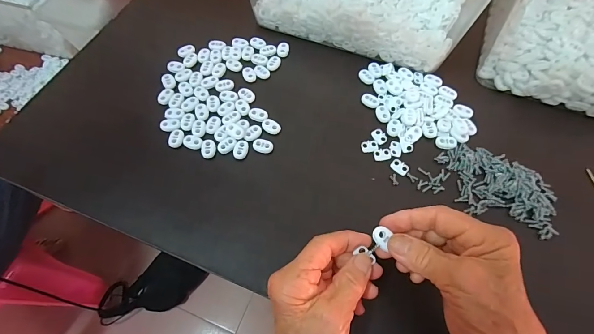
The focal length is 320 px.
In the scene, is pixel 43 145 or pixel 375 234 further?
pixel 43 145

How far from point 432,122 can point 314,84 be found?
14.7 cm

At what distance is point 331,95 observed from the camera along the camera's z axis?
0.39 meters

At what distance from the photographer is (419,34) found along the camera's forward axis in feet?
1.29

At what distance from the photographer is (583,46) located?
0.37 m

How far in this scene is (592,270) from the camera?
300mm

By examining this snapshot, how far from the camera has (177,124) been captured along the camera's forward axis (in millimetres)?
365

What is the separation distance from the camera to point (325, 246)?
23.7 cm

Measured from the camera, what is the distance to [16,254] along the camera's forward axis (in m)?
0.76

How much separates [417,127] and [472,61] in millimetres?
134

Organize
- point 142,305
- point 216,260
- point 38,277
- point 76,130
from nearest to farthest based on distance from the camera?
point 216,260, point 76,130, point 38,277, point 142,305

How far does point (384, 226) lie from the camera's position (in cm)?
25.7

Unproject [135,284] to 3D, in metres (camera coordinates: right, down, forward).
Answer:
(-0.487, 0.356, 0.965)

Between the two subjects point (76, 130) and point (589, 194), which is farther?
point (76, 130)

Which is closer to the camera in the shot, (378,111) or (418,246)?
(418,246)

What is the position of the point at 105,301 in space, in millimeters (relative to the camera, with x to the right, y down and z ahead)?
(-574, 404, 957)

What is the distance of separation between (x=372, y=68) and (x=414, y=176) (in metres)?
0.15

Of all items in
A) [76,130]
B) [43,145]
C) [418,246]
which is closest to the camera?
[418,246]

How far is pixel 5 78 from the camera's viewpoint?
2.229 feet

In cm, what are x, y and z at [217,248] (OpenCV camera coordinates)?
(-7.6, 7.9, 30.9)

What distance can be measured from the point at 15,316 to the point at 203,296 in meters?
0.64

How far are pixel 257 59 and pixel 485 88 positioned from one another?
28.8 cm

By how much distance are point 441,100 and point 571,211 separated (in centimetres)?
17.3
